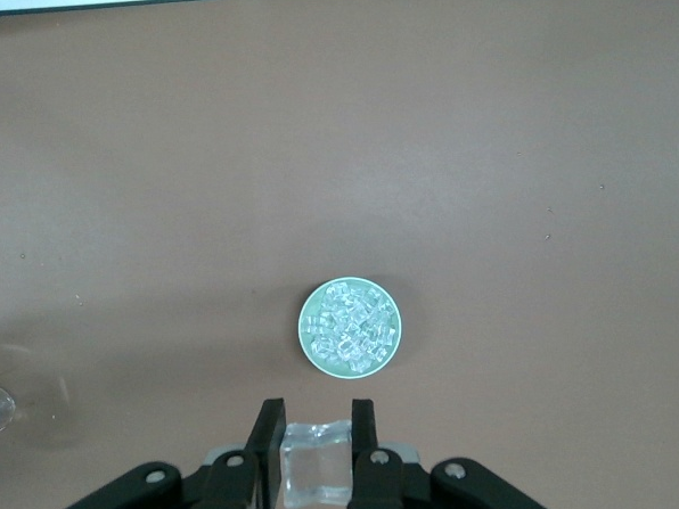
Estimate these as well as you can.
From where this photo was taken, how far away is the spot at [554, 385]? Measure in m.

Somewhere near 0.624 m.

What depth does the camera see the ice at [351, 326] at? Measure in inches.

It's about 22.9 in away.

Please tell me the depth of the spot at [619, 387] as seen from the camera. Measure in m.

0.623 m.

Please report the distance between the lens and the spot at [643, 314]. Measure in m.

About 0.616 m from the camera.

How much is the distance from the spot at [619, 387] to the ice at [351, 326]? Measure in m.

Around 0.404 m.

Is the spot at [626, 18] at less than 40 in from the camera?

Yes.

